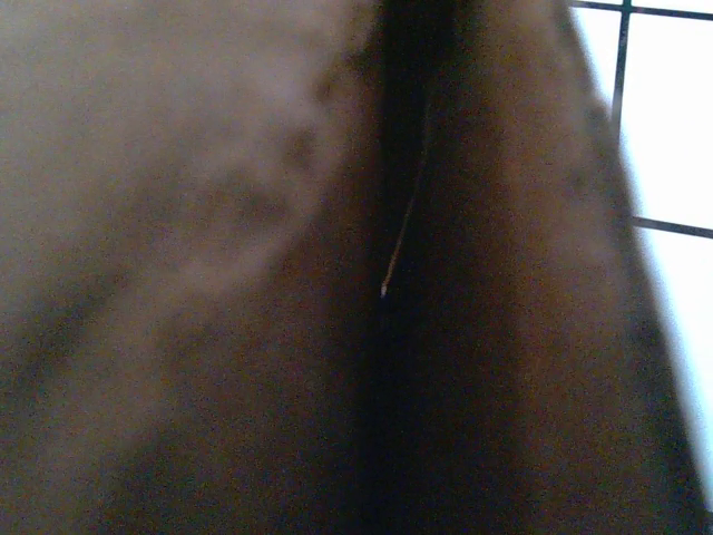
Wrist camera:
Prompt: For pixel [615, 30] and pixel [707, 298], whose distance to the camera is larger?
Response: Pixel [615, 30]

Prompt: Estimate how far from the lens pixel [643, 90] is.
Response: 0.182 meters

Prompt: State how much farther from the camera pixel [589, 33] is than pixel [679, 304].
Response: 0.031 meters

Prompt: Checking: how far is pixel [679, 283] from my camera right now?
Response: 0.162 meters

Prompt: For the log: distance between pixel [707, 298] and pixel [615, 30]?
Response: 0.120 meters

